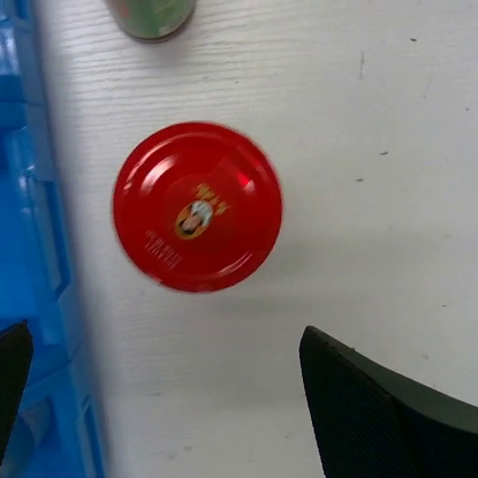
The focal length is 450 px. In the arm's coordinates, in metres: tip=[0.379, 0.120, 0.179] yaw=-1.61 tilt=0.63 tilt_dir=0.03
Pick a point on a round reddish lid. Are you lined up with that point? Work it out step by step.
Round reddish lid: at (197, 192)
Spot straight below the gripper: (188, 245)
Offset right in the picture ≈ 0.009 m
Offset up in the picture ≈ 0.043 m
Picture right, in the arm's axes = (cos(yaw), sin(yaw)) = (cos(-1.61), sin(-1.61)) = (-0.039, -0.999)
Picture up, in the arm's axes = (-sin(yaw), cos(yaw)) = (0.999, -0.039)
Move = offset right × picture right + offset up × picture up = 0.009 × (-0.039, -0.999) + 0.043 × (0.999, -0.039) = (0.043, -0.011) m
New position = tip + move = (0.379, 0.120) + (0.043, -0.011) = (0.422, 0.109) m
Length of the move = √(0.043² + (-0.011)²) = 0.044 m
Lined up (within 0.02 m)? 0.044 ≥ 0.02, so no
